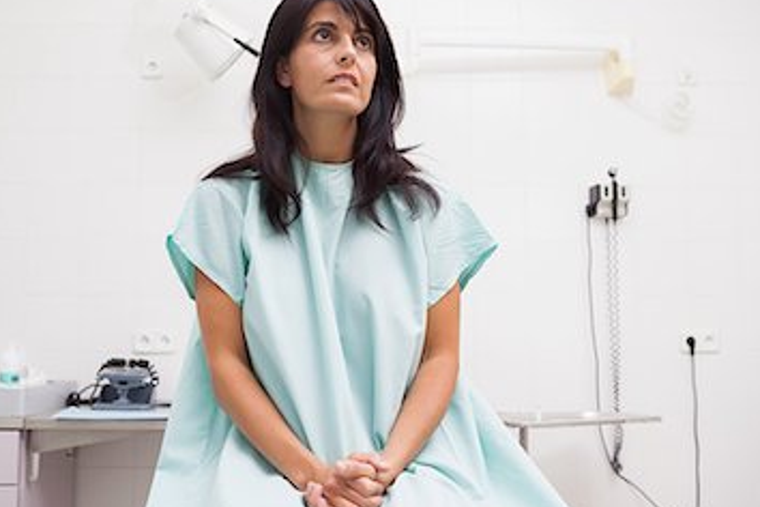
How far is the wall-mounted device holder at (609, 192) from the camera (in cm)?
250.6
